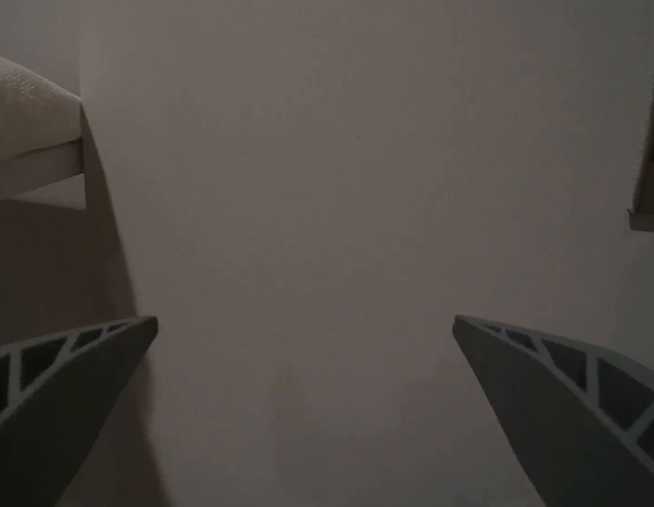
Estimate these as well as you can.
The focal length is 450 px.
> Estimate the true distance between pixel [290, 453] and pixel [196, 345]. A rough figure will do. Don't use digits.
Nine centimetres
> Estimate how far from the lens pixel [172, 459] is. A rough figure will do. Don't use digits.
Twenty-nine centimetres
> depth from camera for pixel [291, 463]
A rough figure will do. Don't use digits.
Twenty-eight centimetres
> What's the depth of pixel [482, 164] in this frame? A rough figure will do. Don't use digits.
Twenty centimetres
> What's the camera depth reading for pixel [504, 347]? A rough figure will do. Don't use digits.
Nine centimetres
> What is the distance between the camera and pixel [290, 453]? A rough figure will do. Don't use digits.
Twenty-eight centimetres
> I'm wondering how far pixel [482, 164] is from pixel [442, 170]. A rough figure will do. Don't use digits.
Two centimetres
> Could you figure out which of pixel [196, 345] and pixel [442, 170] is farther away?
Pixel [196, 345]
